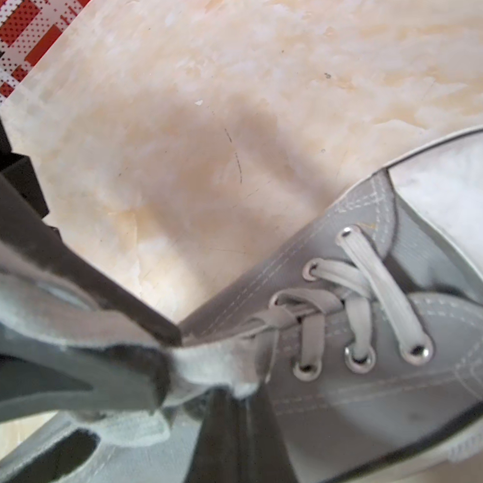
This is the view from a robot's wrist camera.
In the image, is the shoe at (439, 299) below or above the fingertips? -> above
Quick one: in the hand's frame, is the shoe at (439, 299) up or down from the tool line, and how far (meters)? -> up by 0.024
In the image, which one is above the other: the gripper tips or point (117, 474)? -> the gripper tips
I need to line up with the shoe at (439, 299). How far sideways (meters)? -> right by 0.060
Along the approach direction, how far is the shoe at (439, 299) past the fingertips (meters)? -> 0.014
